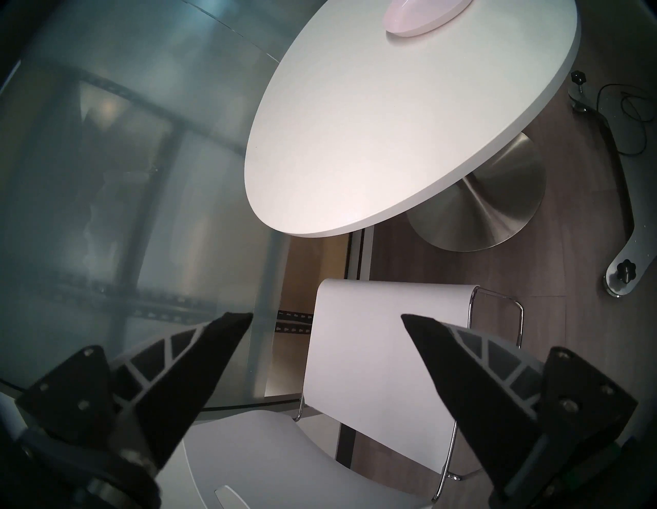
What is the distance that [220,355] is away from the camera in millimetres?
91

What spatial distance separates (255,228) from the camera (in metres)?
0.922

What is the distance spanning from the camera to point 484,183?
93.4 centimetres

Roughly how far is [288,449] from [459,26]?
0.859 metres

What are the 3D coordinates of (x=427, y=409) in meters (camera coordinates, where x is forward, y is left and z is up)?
(0.463, -0.200, -0.313)

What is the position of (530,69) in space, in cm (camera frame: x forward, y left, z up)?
(20.7, -21.7, 19.6)

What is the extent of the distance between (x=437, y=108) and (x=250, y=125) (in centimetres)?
84.5

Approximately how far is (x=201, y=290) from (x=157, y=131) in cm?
52.4

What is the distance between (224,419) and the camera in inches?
22.19

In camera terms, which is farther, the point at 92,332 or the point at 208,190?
the point at 208,190

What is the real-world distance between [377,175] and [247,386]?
2.749 ft

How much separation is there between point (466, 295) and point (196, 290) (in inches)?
29.41

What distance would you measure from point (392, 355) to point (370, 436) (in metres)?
0.210

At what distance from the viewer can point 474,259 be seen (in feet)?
2.979

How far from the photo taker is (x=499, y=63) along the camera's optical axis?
23.5 centimetres

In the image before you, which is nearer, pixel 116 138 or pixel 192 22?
pixel 116 138

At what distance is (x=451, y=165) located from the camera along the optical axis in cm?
25.7

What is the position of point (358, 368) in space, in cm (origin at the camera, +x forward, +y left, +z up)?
(59.6, -7.7, -28.1)

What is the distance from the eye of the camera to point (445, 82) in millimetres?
286

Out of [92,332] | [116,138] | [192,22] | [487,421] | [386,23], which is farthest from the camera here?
[192,22]

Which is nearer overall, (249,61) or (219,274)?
(219,274)

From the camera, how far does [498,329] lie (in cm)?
79.1

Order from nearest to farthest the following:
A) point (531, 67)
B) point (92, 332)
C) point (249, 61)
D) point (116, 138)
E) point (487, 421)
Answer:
point (487, 421) < point (531, 67) < point (92, 332) < point (116, 138) < point (249, 61)
